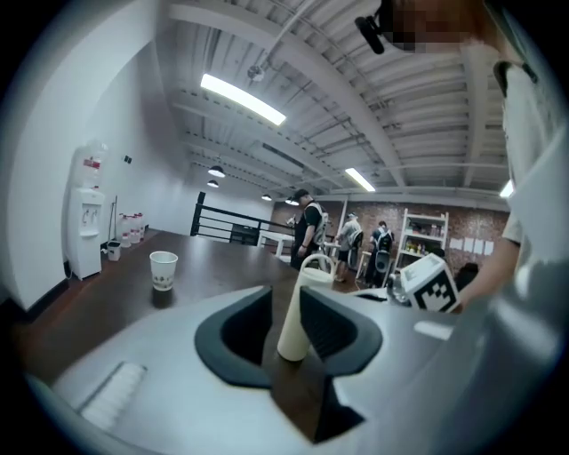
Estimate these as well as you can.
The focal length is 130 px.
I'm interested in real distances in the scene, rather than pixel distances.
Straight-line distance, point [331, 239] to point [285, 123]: 3.5m.
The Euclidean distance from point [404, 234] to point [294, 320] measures 3.4m.
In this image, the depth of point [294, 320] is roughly 0.2m.
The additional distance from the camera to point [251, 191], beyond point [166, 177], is 2.6m.
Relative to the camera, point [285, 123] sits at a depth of 2.3m.
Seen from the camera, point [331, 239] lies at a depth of 4.3m.
